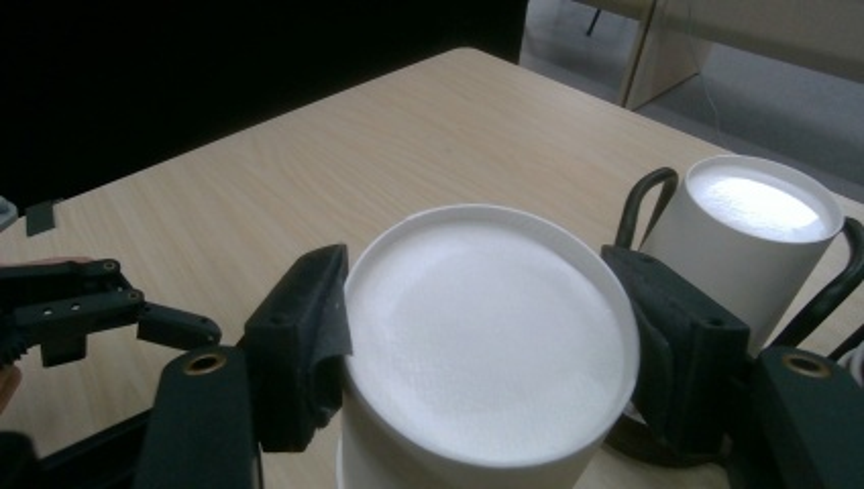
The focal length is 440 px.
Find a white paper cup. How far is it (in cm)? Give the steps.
Pixel: (494, 363)
Edge pixels: (355, 347), (636, 347)
Span in pixels = 636 - 355 = 281 px
Actual span ≈ 4.9 cm
Distance = focal length * actual span / span in pixels = 440 * 4.9 / 281 = 7.7 cm
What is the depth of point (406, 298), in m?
0.085
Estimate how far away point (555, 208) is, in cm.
38.5
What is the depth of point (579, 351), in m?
0.078
